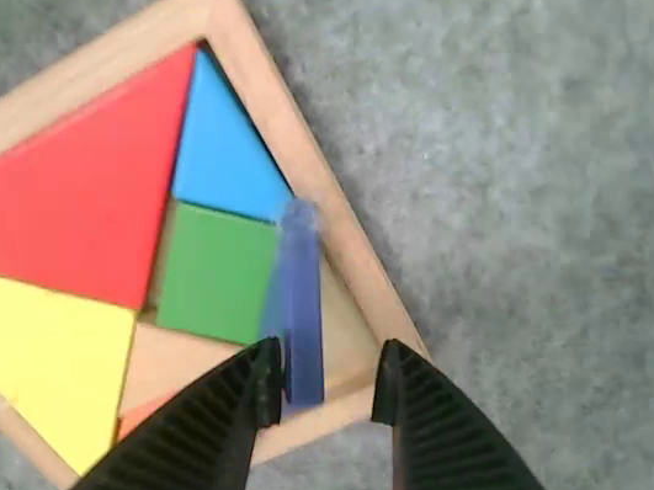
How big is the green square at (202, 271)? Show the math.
Physical size ≈ 2.6 cm
Endpoints: (167, 264), (267, 284)
Apparent size = √((267 - 167)² + (284 - 264)²) = 102 px
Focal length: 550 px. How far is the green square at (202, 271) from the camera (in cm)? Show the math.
Distance = focal length · physical size / apparent size = 550 · 2.6 / 102 = 14.0 cm
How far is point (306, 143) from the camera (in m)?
0.134
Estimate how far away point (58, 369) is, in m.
0.156
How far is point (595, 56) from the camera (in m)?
0.137
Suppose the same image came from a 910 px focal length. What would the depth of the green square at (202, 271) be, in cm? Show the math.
Distance = focal length · physical size / apparent size = 910 · 2.6 / 102 = 23.2 cm
